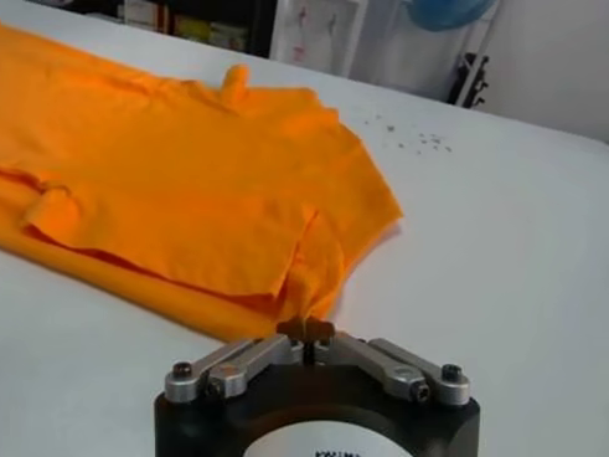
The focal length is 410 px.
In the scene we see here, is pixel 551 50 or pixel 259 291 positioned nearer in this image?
pixel 259 291

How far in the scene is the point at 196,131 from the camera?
0.36m

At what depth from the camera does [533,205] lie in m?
0.39

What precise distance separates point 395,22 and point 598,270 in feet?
5.51

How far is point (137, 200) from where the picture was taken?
0.869ft

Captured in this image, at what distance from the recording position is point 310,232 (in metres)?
0.28

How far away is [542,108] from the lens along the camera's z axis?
6.183ft

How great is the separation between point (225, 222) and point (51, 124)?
0.18 metres

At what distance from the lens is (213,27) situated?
1685 millimetres

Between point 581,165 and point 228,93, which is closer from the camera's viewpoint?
point 228,93

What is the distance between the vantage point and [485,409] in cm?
20.8

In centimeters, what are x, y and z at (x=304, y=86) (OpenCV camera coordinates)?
(-0.1, -17.1, 49.1)

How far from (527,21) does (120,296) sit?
1.98m

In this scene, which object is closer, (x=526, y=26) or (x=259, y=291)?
(x=259, y=291)

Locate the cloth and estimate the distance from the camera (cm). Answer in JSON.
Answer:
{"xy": [310, 292], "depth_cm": 25.6}

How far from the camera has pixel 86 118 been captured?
13.19 inches

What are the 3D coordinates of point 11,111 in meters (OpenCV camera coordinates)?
(-0.240, -0.096, 0.318)

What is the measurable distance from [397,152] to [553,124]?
6.185 ft
